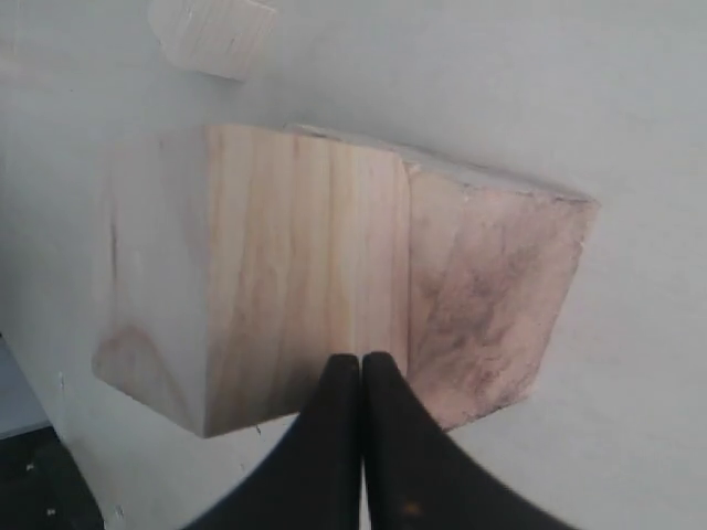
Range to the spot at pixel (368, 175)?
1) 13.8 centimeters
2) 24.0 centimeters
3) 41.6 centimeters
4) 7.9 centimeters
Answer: 1
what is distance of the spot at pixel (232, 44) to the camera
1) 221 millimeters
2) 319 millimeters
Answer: 2
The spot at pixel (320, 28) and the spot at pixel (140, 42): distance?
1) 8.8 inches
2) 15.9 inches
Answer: 1
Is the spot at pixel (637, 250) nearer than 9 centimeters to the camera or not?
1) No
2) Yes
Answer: 1
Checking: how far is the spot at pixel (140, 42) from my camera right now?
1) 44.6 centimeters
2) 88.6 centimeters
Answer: 1
